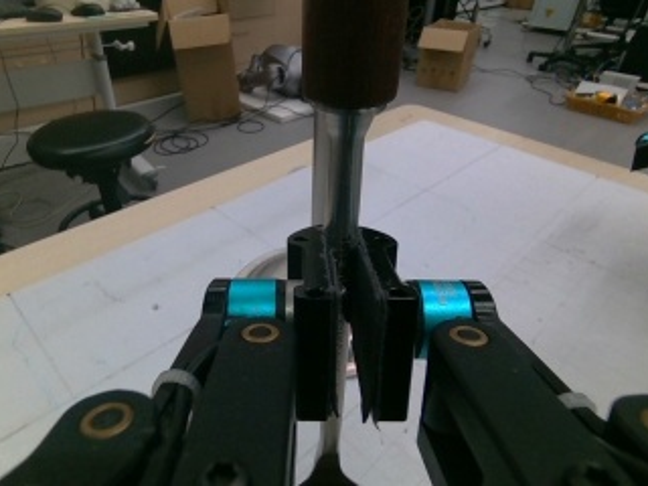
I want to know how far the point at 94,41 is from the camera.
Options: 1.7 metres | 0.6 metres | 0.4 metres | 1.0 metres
1.7 metres
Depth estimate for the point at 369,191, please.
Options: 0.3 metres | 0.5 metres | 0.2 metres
0.5 metres
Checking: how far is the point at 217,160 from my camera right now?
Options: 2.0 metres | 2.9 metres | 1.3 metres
2.0 metres
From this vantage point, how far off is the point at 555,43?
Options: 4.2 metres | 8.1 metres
4.2 metres
